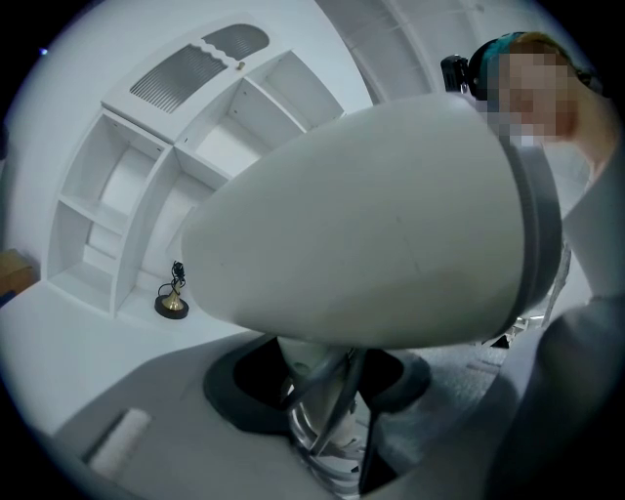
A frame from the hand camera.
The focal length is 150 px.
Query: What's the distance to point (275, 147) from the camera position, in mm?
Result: Approximately 601 millimeters.
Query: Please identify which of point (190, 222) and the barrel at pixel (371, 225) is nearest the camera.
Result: The barrel at pixel (371, 225).
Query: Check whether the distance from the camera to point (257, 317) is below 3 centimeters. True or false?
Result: False.
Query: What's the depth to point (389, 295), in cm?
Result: Approximately 4.3 centimeters.
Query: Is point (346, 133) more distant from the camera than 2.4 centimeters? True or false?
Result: True.
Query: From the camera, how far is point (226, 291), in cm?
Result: Approximately 7.1 centimeters.
